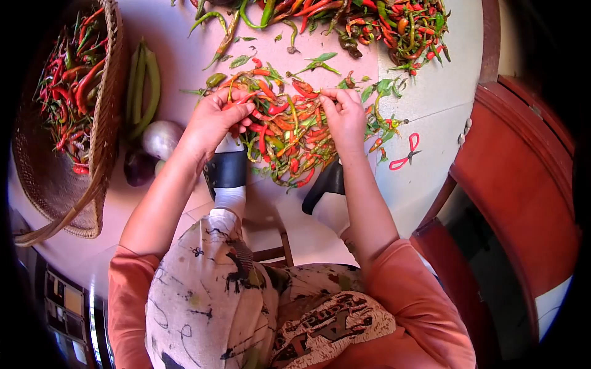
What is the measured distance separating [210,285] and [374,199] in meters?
0.27

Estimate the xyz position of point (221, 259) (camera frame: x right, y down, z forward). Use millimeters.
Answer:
(-85, 86, 185)

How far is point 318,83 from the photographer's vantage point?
0.34 meters

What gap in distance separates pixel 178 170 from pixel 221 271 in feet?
0.44

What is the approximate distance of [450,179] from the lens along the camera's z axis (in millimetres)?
971

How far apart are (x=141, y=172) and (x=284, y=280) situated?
14.75 inches

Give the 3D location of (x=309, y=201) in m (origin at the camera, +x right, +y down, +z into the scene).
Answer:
(0.033, 0.057, 0.558)

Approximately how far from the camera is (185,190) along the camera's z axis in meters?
0.23

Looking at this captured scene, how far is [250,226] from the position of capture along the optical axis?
2.309 feet

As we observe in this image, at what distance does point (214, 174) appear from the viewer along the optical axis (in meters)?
0.35

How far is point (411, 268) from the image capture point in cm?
21.4

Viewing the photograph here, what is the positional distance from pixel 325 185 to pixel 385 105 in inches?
10.71

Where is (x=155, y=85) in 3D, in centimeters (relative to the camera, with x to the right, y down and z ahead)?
(-24.7, -16.8, 22.4)

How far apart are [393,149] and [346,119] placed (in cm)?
36.3

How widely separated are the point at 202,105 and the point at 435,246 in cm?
212.5

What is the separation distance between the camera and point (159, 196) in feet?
0.64

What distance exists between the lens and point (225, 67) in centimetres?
27.0

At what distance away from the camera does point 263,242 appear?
710 mm
